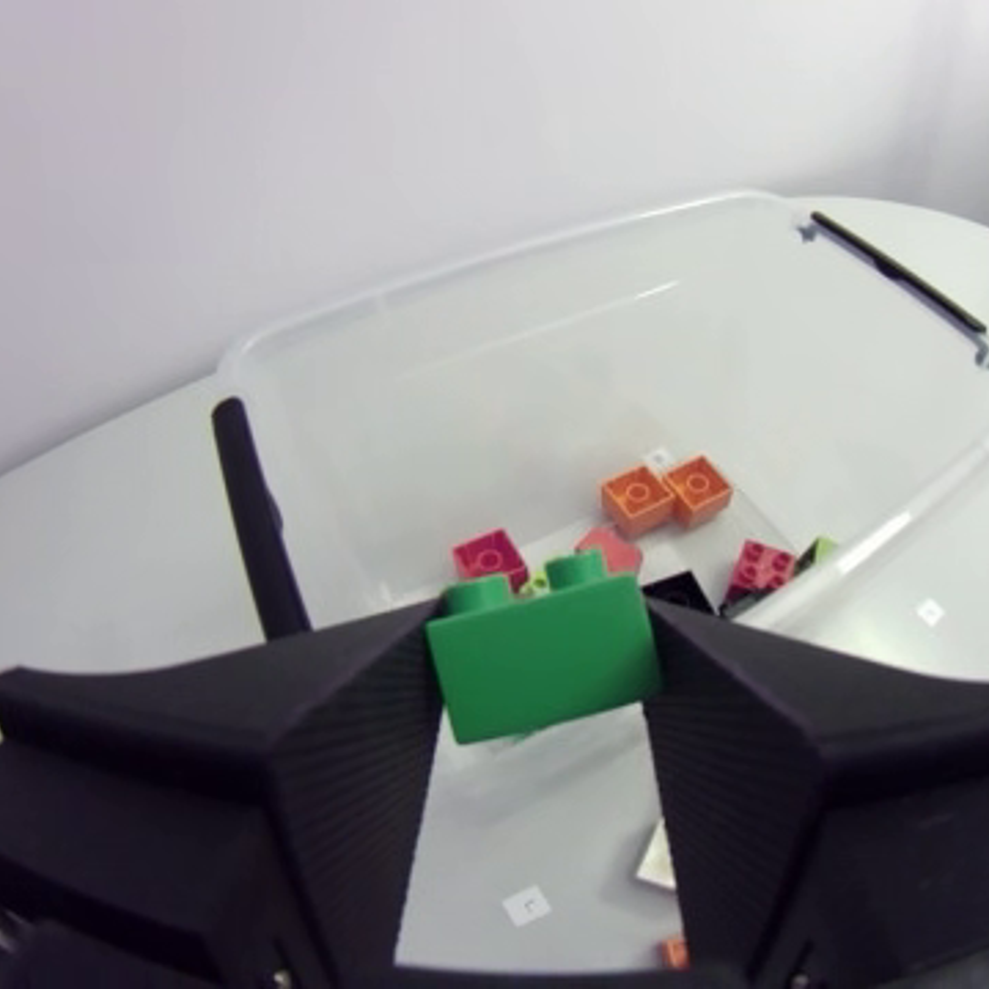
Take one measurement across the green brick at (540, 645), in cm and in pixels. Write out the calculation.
Physical size ≈ 3.1 cm
Endpoints: (437, 672), (647, 618)
Size in pixels = √((647 - 437)² + (672 - 618)²) = 217 px
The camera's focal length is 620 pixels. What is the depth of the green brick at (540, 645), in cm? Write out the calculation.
Depth = focal length × physical size / size in pixels = 620 × 3.1 / 217 = 8.9 cm
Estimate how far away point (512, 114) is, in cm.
48.6
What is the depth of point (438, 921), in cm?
22.1
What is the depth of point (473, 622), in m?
0.08
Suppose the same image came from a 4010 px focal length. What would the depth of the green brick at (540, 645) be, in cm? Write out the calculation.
Depth = focal length × physical size / size in pixels = 4010 × 3.1 / 217 = 57.3 cm
